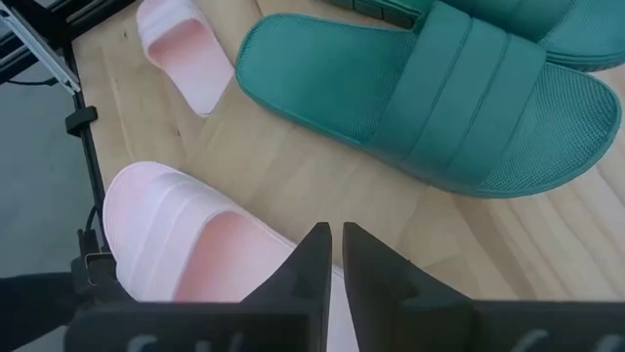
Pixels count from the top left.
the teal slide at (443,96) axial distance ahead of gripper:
0.093 m
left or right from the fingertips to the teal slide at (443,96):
Right
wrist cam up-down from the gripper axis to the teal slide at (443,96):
Up 0.036 m
